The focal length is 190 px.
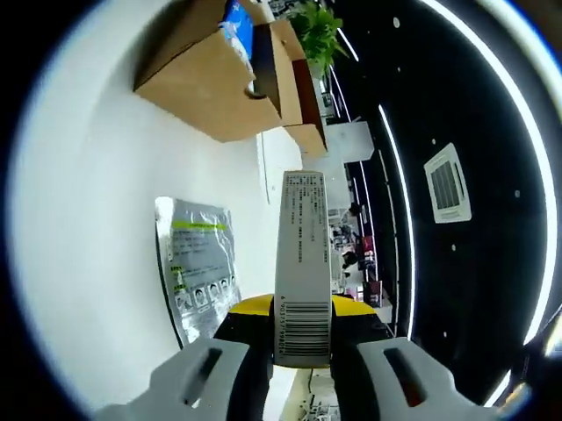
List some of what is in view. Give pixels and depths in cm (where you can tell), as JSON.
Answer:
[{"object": "flat white pack", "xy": [303, 264], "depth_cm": 9.3}, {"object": "table", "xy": [97, 219]}, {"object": "silver-grey pouch", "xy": [198, 272], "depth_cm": 15.8}, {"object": "green plant", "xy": [316, 32]}, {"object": "shoe box", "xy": [211, 79], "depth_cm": 10.8}]

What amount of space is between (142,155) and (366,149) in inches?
221.13

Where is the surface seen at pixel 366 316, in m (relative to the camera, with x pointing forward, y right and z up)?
(0.077, 0.036, -0.051)

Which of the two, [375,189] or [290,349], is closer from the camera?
[290,349]

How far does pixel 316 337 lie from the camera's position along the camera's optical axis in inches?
2.89

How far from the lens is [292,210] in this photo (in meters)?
0.110

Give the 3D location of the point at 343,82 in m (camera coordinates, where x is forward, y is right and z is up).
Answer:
(4.362, 1.486, 3.886)

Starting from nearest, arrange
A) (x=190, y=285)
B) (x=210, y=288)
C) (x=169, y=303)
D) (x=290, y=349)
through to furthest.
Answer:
(x=290, y=349) < (x=169, y=303) < (x=190, y=285) < (x=210, y=288)

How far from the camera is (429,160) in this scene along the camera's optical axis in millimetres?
2176

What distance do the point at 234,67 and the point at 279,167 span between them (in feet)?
1.365

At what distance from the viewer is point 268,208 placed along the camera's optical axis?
15.05 inches

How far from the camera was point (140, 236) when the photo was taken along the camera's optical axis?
10.2cm

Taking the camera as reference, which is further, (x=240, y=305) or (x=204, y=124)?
(x=204, y=124)

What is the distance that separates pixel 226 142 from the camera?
246 millimetres

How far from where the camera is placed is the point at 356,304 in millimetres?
90

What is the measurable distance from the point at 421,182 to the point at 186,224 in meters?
3.256

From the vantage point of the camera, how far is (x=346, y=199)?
41.93 inches

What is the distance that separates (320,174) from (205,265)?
5.65 inches
